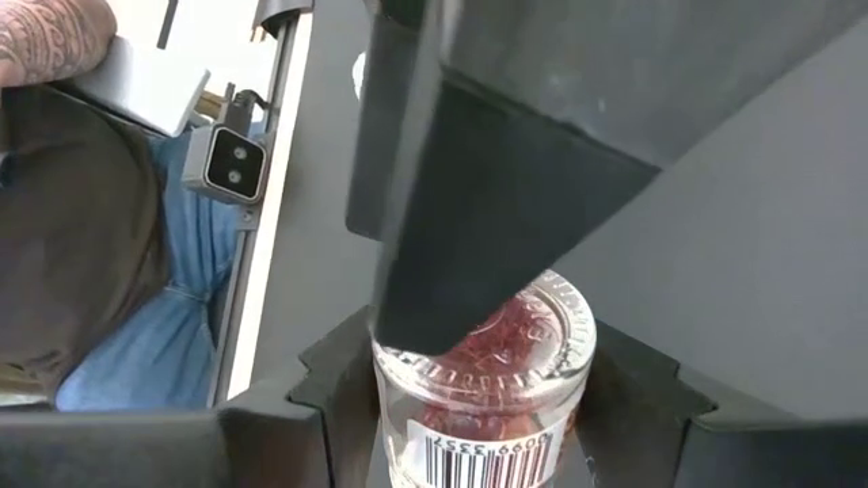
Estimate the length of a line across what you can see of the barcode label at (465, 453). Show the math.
True size ≈ 2.7 cm
Edge pixels: (407, 454), (557, 453)
Size in the image = √((557 - 407)² + (454 - 453)²) = 150 px
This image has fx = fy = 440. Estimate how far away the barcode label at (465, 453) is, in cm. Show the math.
Distance = focal length × true size / size in the image = 440 × 2.7 / 150 = 7.9 cm
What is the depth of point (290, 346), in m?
0.29
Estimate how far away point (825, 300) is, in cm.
18.6
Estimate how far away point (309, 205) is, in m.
0.31
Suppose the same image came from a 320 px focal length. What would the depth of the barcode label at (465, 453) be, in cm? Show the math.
Distance = focal length × true size / size in the image = 320 × 2.7 / 150 = 5.8 cm
